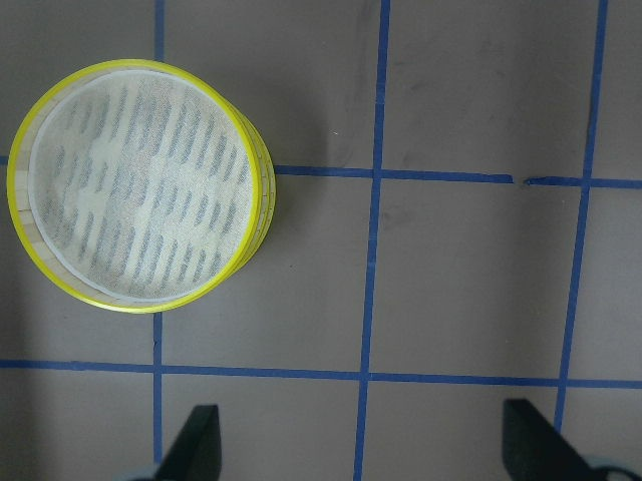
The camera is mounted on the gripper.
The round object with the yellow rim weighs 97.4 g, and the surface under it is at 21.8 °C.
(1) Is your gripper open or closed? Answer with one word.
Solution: Open
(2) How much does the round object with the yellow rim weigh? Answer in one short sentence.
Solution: It weighs 97.4 g.
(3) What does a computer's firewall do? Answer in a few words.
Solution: Filters network traffic
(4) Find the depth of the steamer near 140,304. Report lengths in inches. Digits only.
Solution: 16.7
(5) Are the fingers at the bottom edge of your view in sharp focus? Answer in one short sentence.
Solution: No, they look blurry.
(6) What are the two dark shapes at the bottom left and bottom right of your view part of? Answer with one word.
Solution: Gripper
